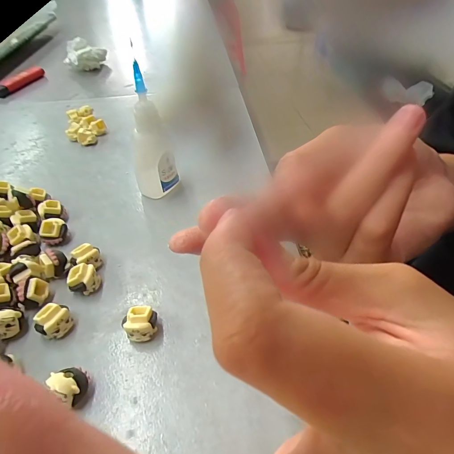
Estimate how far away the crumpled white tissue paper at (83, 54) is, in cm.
46.0
